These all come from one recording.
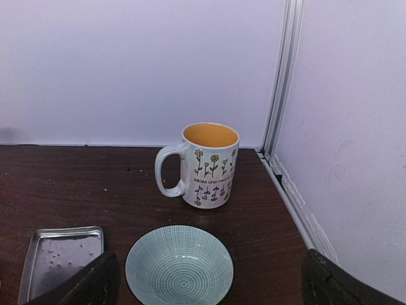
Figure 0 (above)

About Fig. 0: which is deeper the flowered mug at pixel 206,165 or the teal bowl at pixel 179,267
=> The flowered mug.
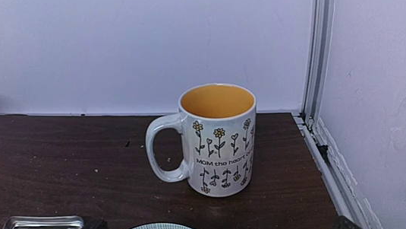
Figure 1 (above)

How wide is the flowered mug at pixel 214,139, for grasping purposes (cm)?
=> It's about 11.9 centimetres across.
